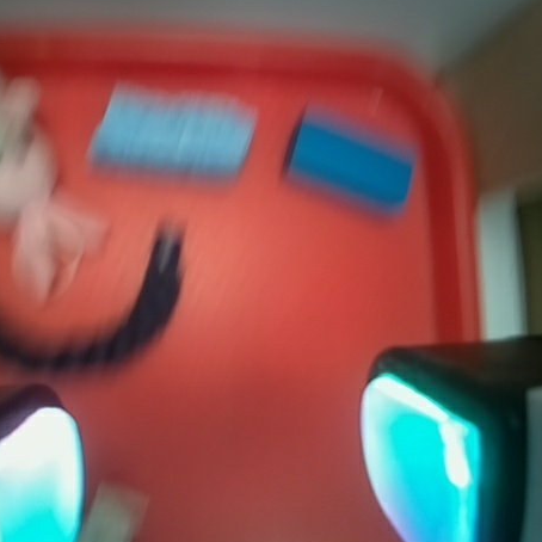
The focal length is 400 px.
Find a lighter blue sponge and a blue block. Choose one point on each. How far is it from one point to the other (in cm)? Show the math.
Lighter blue sponge: at (158, 133), depth ≈ 19.0 cm
Blue block: at (333, 141), depth ≈ 19.8 cm
Difference in the image plane ≈ 8.7 cm
Depth difference = 19.8 − 19.0 = 0.8 cm
Distance = √(difference in the image plane² + depth difference²) = √(8.7² + 0.8²) = 8.7 cm
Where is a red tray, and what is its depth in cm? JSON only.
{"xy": [229, 422], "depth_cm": 18.8}
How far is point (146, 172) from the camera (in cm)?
19.4
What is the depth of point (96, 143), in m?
0.185
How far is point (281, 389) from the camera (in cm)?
19.2
